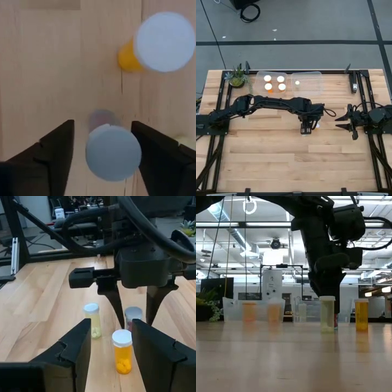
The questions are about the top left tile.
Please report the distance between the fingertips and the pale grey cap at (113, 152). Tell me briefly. Right now, the pale grey cap at (113, 152) is 0.031 meters from the gripper tips.
